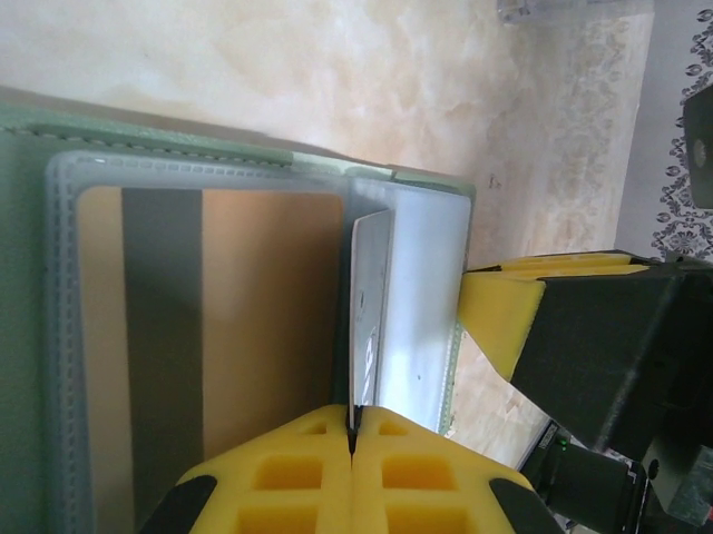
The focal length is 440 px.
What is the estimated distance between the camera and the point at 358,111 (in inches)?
4.45

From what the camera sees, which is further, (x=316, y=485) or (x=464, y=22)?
(x=464, y=22)

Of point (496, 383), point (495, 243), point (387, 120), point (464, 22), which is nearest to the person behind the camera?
point (387, 120)

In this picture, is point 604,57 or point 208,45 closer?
point 208,45

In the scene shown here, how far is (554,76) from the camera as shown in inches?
9.34

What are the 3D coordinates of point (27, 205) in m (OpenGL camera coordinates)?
(-0.042, 0.009, -0.057)

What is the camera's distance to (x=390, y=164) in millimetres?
129

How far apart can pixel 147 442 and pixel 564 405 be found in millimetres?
122

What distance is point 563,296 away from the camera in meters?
0.134

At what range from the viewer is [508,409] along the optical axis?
28.3cm

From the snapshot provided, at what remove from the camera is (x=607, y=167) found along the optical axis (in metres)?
0.413

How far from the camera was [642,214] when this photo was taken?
0.573 meters

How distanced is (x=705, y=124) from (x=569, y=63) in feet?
0.444

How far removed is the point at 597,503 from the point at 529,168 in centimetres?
28.8

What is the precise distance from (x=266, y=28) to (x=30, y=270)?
62 mm

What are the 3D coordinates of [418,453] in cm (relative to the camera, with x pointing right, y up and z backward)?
(1.1, -3.0, -7.1)

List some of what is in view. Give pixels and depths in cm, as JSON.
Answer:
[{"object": "pale card", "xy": [370, 312], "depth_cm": 11.2}, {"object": "tan card", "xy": [223, 334], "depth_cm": 7.8}]

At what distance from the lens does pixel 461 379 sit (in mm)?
206
